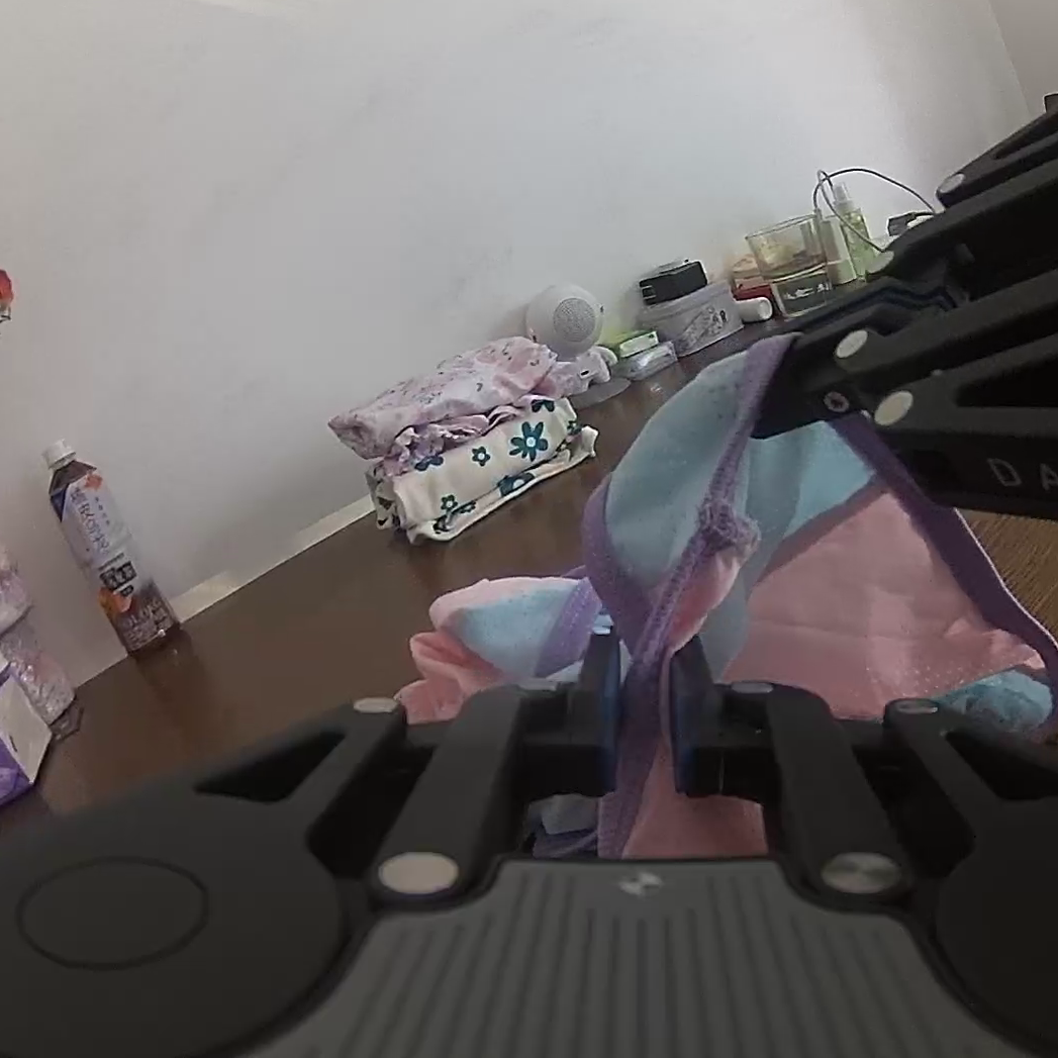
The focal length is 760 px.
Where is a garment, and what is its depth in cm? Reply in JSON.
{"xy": [449, 490], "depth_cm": 56.1}
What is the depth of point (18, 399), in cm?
54.2
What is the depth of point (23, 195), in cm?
51.6
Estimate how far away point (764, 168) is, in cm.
99.7
